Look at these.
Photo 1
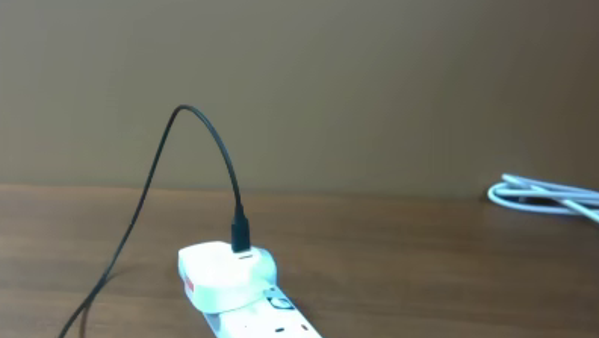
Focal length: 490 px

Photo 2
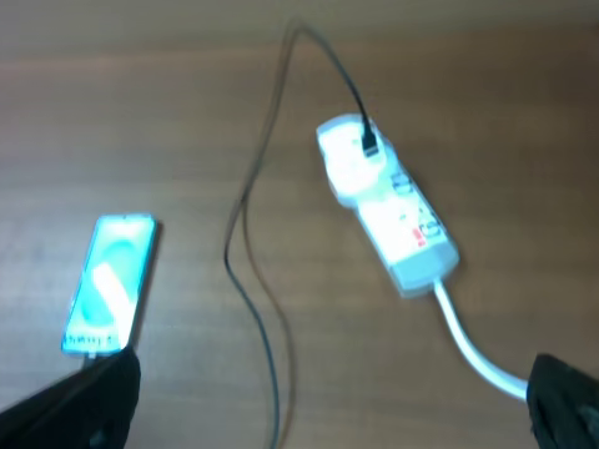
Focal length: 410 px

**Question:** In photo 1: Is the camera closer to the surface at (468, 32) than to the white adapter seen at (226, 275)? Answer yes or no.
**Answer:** No.

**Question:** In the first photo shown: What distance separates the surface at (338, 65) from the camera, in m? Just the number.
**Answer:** 0.595

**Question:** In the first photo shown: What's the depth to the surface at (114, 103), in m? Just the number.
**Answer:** 0.584

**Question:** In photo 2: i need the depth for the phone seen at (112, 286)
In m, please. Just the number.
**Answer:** 0.430

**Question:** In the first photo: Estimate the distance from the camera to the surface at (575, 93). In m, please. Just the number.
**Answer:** 0.634

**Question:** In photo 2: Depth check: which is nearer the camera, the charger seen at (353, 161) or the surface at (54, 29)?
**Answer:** charger seen at (353, 161)

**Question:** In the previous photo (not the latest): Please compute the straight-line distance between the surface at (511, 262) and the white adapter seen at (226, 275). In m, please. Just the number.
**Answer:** 0.314

